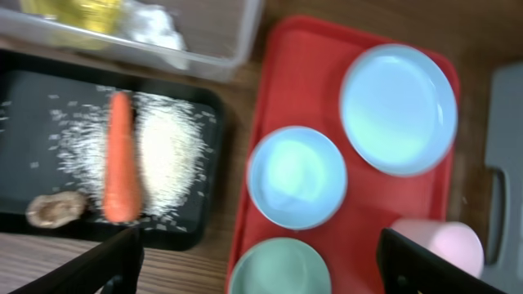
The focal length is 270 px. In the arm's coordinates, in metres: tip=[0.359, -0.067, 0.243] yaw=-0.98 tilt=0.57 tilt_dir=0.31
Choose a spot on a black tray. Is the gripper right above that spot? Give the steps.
Black tray: pixel (35, 77)
Spot straight below the gripper: (226, 190)
Offset right in the image ≈ -0.228 m
Offset up in the image ≈ 0.134 m
Image right, in the arm's axes = (cos(yaw), sin(yaw)) = (cos(-0.98), sin(-0.98)) = (0.557, -0.830)
Image up, in the arm's axes = (-sin(yaw), cos(yaw)) = (0.830, 0.557)
Move = offset right · image right + offset up · image up = -0.228 · (0.557, -0.830) + 0.134 · (0.830, 0.557) = (-0.016, 0.264) m
Goal = tip + move = (0.359, -0.067) + (-0.016, 0.264) = (0.343, 0.197) m
Distance to move = √((-0.016)² + 0.264²) = 0.264 m
Lined up (within 0.02 m)? 0.264 ≥ 0.02, so no
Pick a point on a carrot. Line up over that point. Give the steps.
Carrot: pixel (122, 197)
Spot straight below the gripper: (226, 190)
Offset right in the image ≈ -0.112 m
Offset up in the image ≈ -0.004 m
Image right, in the arm's axes = (cos(yaw), sin(yaw)) = (cos(-0.98), sin(-0.98)) = (0.557, -0.830)
Image up, in the arm's axes = (-sin(yaw), cos(yaw)) = (0.830, 0.557)
Move = offset right · image right + offset up · image up = -0.112 · (0.557, -0.830) + (-0.004) · (0.830, 0.557) = (-0.066, 0.091) m
Goal = tip + move = (0.359, -0.067) + (-0.066, 0.091) = (0.293, 0.024) m
Distance to move = √((-0.066)² + 0.091²) = 0.112 m
Lined up before the move (within 0.02 m)? 0.112 ≥ 0.02, so no
